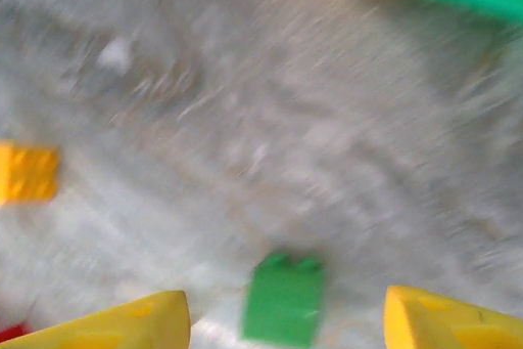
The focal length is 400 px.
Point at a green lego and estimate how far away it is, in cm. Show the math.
Location: (283, 302)
Edges: (245, 293), (322, 304)
Size in pixels = √((322 - 245)² + (304 - 293)²) = 78 px
True size ≈ 3.4 cm
Distance from the camera = focal length × true size / size in pixels = 400 × 3.4 / 78 = 17.4 cm
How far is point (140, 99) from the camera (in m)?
0.225
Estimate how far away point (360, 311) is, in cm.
19.1
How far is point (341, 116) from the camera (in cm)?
19.9
